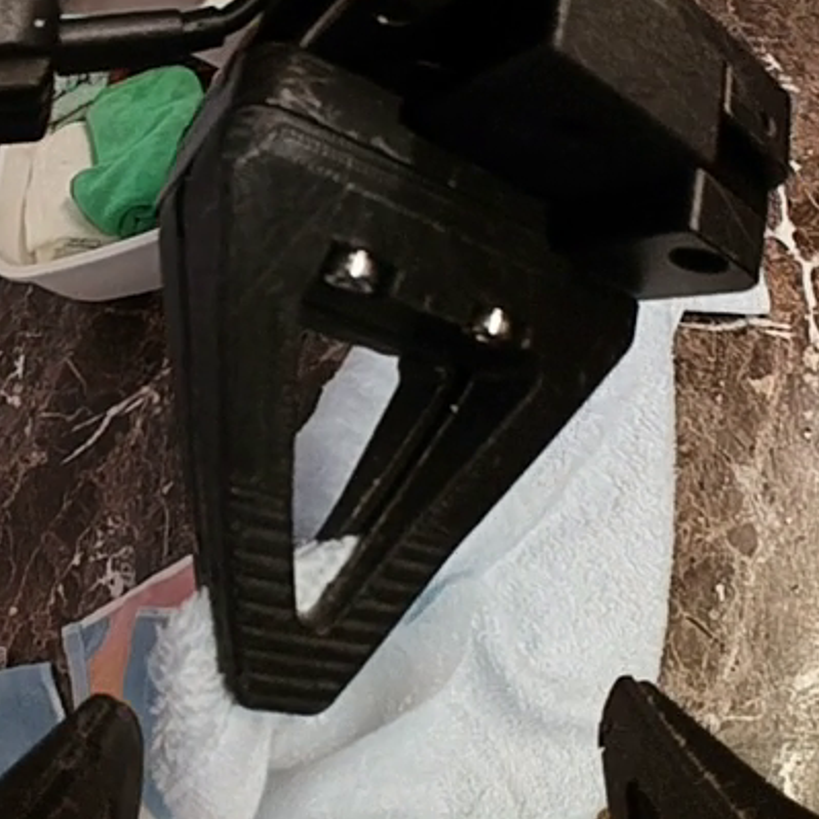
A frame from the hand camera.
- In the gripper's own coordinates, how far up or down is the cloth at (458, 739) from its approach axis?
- down 19.5 cm
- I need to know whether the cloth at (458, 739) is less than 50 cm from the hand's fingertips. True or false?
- true
